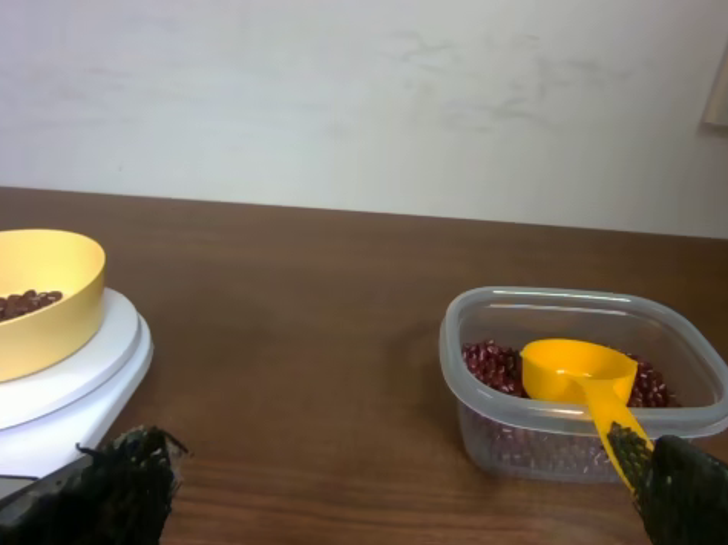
gap fingertips the pale yellow bowl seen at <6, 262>: 368 mm.
the white scale seen at <6, 427> lateral side vs the fingertips: Left.
gripper lateral delta to the yellow scoop: Right 117 mm.
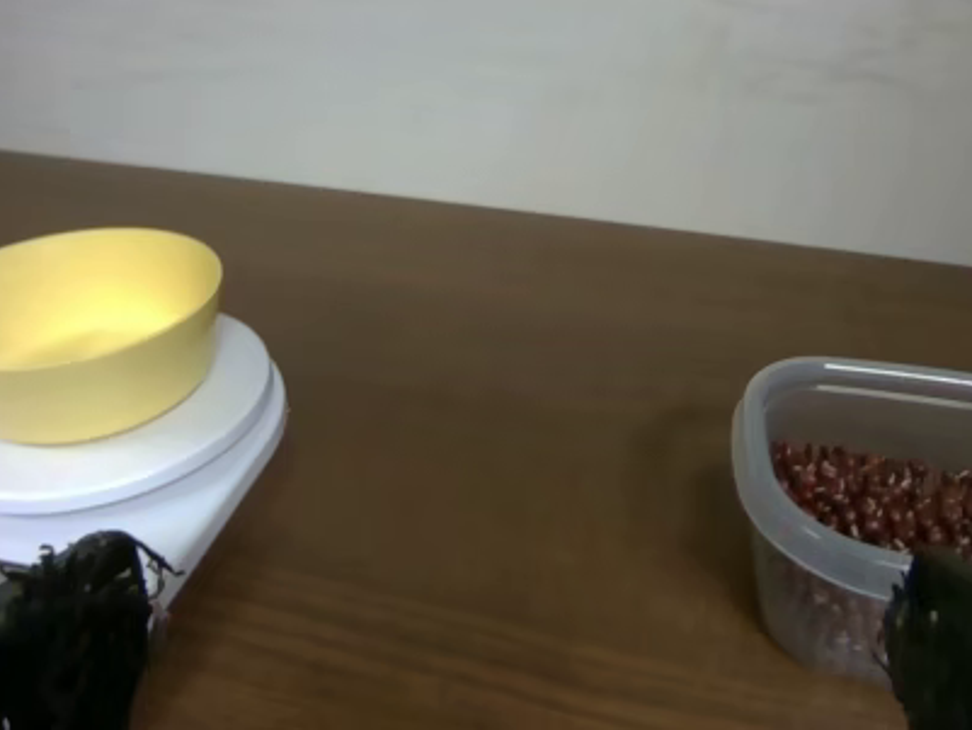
gap fingertips the bowl seen at <59, 331>: 354 mm.
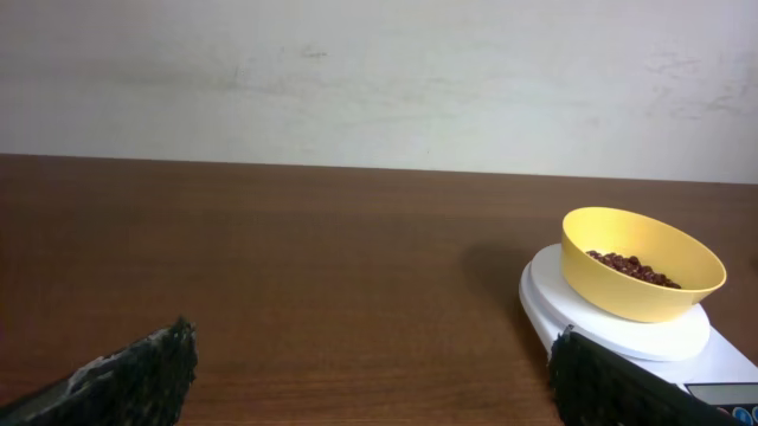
gap fingertips the bowl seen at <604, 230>: 351 mm.
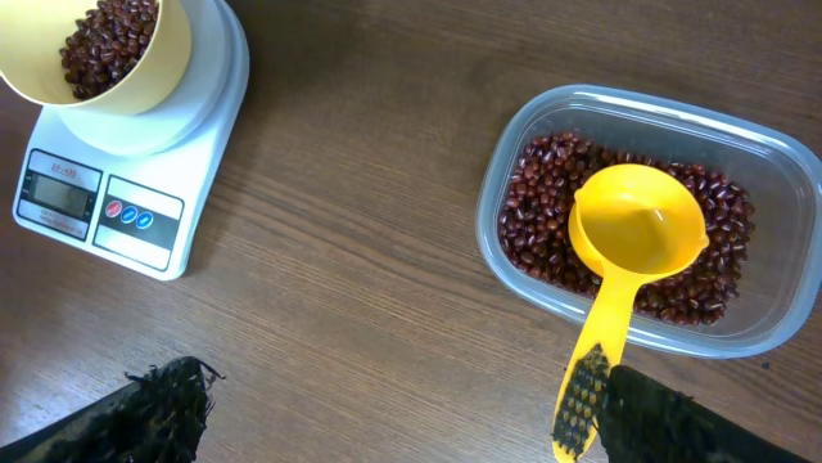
gap fingertips the white scale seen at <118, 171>: 314 mm.
